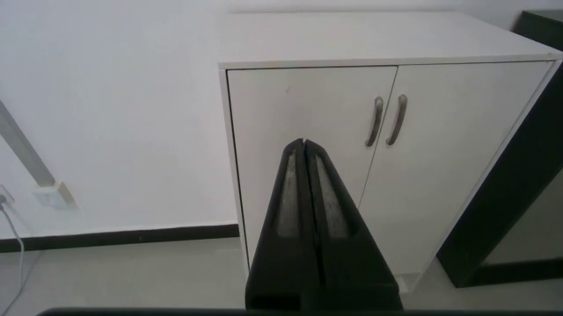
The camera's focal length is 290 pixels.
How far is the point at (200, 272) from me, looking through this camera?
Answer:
1013mm
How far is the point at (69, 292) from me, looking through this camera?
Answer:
965mm
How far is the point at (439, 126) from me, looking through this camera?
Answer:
526mm
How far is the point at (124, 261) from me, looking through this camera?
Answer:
1036mm
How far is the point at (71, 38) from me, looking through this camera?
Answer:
645mm
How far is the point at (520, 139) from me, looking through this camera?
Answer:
708mm
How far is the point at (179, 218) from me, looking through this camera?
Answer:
1025mm
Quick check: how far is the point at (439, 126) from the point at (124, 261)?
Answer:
1078mm
